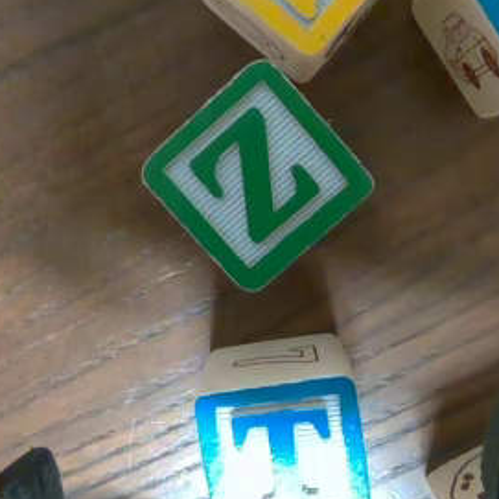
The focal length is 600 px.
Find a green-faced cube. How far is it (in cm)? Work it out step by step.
Location: (255, 174)
Edge pixels: (199, 112), (316, 242)
Apparent size = √((316 − 199)² + (242 − 112)²) = 175 px
Actual size ≈ 3.0 cm
Depth = focal length × actual size ÷ apparent size = 600 × 3.0 ÷ 175 = 10.3 cm
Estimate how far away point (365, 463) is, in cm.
11.0
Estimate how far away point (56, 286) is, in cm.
13.7
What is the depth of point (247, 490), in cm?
11.1
